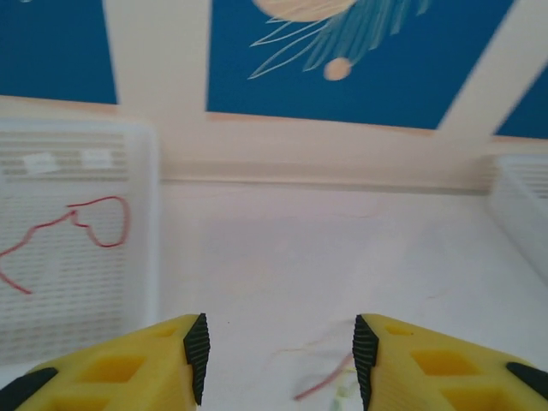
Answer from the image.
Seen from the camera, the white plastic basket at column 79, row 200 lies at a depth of 497 millimeters.
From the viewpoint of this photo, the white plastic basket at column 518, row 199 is 587 millimeters away.
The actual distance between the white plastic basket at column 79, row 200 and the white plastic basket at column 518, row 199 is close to 726 millimeters.
